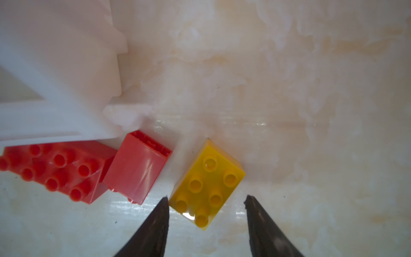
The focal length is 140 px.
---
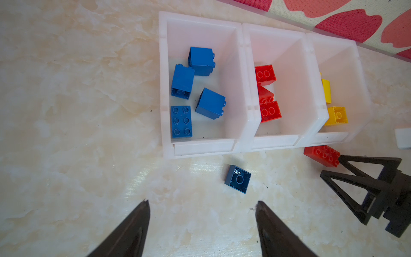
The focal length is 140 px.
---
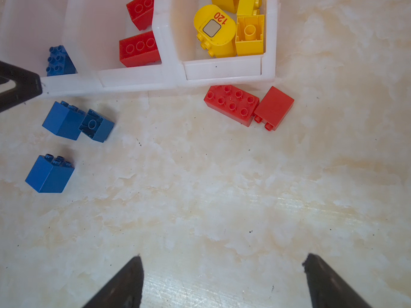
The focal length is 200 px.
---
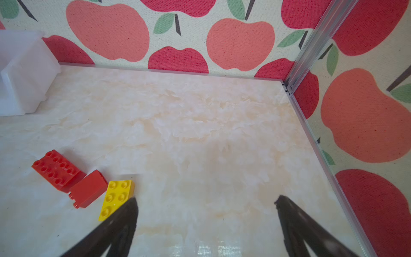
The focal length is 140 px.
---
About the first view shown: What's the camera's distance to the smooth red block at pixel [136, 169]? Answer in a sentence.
The smooth red block at pixel [136, 169] sits 0.098 m from the camera.
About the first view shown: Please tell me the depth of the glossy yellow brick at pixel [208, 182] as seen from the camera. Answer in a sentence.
The glossy yellow brick at pixel [208, 182] is at a depth of 0.096 m.
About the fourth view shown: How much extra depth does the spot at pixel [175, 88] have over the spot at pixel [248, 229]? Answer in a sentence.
The difference in camera distance, the spot at pixel [175, 88] minus the spot at pixel [248, 229], is 0.159 m.
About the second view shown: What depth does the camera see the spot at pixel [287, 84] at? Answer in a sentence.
The range from the camera to the spot at pixel [287, 84] is 0.273 m.
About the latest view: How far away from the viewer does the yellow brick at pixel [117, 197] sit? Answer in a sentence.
The z-distance from the camera to the yellow brick at pixel [117, 197] is 0.202 m.
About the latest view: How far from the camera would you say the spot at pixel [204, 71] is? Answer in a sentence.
The spot at pixel [204, 71] lies at roughly 0.446 m from the camera.
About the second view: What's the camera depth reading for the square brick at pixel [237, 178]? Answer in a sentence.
The distance from the camera to the square brick at pixel [237, 178] is 0.238 m.
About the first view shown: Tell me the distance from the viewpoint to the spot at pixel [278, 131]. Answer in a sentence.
The camera sees the spot at pixel [278, 131] at a depth of 0.113 m.
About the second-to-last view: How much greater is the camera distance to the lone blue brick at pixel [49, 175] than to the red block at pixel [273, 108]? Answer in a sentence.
The depth gap between the red block at pixel [273, 108] and the farther lone blue brick at pixel [49, 175] is 0.057 m.
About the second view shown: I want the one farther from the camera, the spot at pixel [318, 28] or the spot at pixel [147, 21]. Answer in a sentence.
Ranking the spot at pixel [318, 28] and the spot at pixel [147, 21] by depth, the farther comes out as the spot at pixel [318, 28].
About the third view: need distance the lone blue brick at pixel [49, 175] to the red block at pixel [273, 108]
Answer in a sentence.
The distance from the lone blue brick at pixel [49, 175] to the red block at pixel [273, 108] is 0.306 m.
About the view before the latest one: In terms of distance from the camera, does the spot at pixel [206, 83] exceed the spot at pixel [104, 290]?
yes
